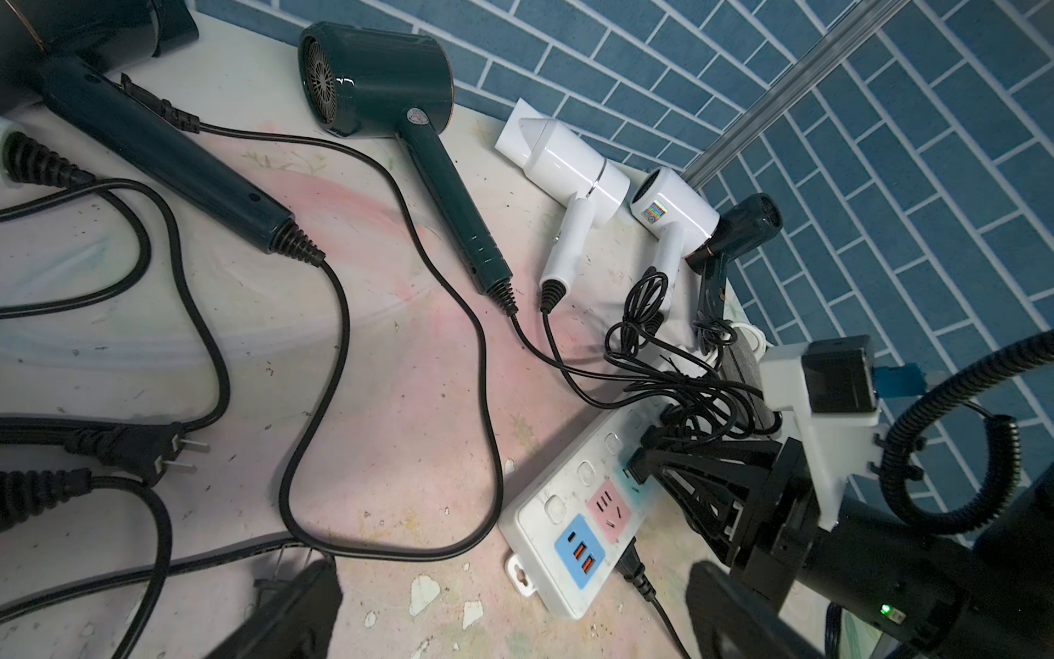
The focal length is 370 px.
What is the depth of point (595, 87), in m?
0.492
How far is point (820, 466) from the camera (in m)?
0.188
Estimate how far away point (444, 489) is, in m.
0.255
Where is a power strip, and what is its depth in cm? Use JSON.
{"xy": [568, 525], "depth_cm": 26.0}
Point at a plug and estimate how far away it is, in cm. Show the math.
Position in the image: (140, 449)
Edge pixels: (135, 424), (137, 476)
Size in pixels = √((137 - 135)² + (476 - 424)²) = 52 px
True size ≈ 2.4 cm
Distance = focal length × true size / size in pixels = 370 × 2.4 / 52 = 17.1 cm
